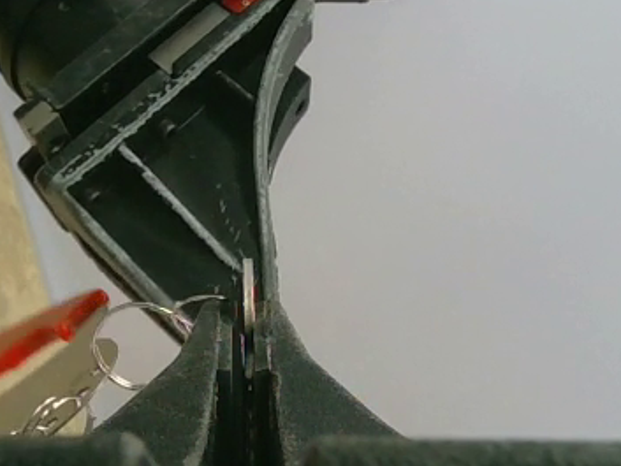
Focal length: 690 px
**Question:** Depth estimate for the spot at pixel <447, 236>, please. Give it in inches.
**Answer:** 27.5in

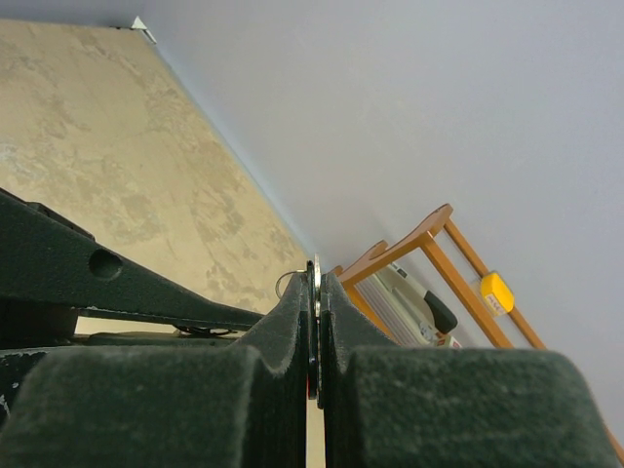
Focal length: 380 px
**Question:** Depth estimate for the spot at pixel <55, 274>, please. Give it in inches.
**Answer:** 3.5in

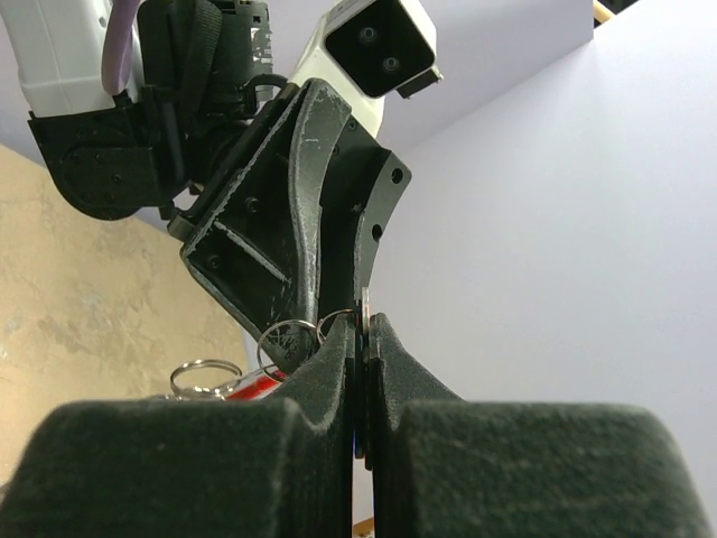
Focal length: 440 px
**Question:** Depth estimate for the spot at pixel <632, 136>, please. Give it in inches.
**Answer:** 30.6in

